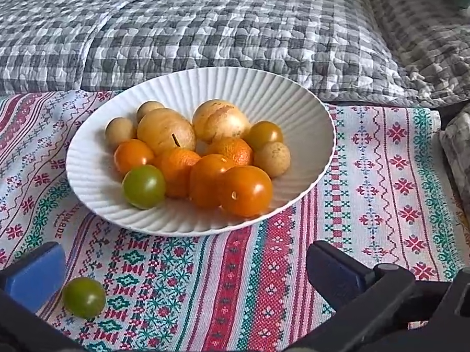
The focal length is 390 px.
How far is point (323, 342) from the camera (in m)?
0.06
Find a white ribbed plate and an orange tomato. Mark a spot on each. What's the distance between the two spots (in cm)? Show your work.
White ribbed plate: pixel (265, 95), depth ≈ 34.5 cm
Orange tomato: pixel (245, 187), depth ≈ 21.7 cm
Offset in the image plane ≈ 8.2 cm
Depth offset = 34.5 - 21.7 = 12.8 cm
Straight-line distance = √(offset in the image plane² + depth offset²) = √(8.2² + 12.8²) = 15.2 cm
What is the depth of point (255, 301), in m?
0.22
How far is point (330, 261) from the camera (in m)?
0.11
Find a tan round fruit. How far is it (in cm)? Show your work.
Location: (274, 156)
Opposite edges: (260, 147), (287, 169)
Span in pixels = √((287 - 260)² + (169 - 147)²) = 35 px
Physical span ≈ 2.4 cm
Distance = focal length · physical span / span in pixels = 390 · 2.4 / 35 = 26.7 cm
